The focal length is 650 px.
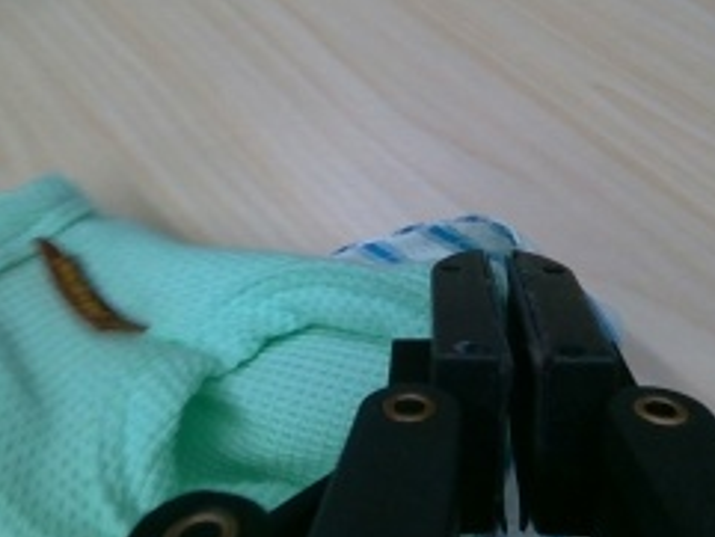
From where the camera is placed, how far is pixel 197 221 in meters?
0.208

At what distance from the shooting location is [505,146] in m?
0.210

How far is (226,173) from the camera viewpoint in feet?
0.706

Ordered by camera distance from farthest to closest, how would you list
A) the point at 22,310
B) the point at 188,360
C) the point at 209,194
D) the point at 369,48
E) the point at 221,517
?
the point at 369,48 > the point at 209,194 > the point at 22,310 > the point at 188,360 > the point at 221,517

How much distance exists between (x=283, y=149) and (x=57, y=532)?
0.414 ft

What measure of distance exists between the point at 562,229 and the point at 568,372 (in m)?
0.131

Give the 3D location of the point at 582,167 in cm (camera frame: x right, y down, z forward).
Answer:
(7.4, -3.3, 20.4)

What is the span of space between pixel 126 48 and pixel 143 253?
0.322ft

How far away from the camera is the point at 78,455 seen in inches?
6.13

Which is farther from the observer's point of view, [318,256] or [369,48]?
[369,48]

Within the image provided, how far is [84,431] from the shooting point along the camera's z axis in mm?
160

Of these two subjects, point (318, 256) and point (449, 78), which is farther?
point (449, 78)

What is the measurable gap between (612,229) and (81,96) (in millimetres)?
187

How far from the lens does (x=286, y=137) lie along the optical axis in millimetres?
220

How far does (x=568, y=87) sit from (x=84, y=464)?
185 mm

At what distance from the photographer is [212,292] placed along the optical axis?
0.571ft

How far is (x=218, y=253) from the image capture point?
0.598 ft

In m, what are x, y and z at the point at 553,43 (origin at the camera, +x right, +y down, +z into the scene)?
(0.072, -0.083, 0.228)

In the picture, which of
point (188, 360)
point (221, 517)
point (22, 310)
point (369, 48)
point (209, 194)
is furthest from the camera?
point (369, 48)

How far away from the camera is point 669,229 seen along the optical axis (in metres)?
0.191

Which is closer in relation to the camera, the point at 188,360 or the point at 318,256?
the point at 188,360

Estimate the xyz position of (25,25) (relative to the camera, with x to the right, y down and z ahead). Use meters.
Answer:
(-0.124, -0.092, 0.256)

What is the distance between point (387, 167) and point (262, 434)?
9.5cm
